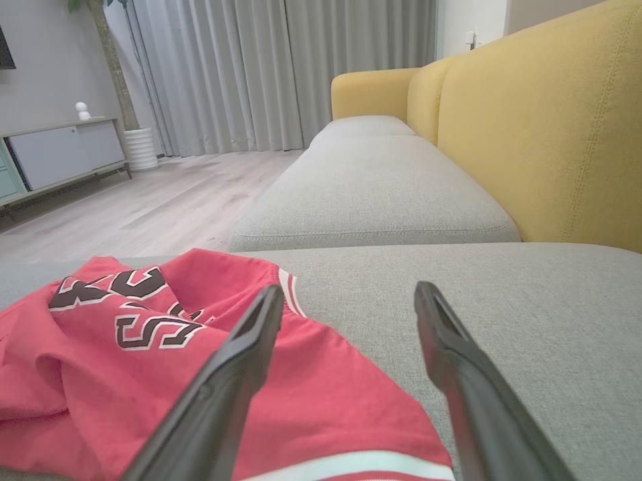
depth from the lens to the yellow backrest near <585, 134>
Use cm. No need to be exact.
46 cm
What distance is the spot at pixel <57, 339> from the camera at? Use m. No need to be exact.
0.20 m
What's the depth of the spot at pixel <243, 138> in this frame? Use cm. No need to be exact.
384 cm
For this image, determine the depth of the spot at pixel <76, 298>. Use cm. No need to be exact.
23 cm
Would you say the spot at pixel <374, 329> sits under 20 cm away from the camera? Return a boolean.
false
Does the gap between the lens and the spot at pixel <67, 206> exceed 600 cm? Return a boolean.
false
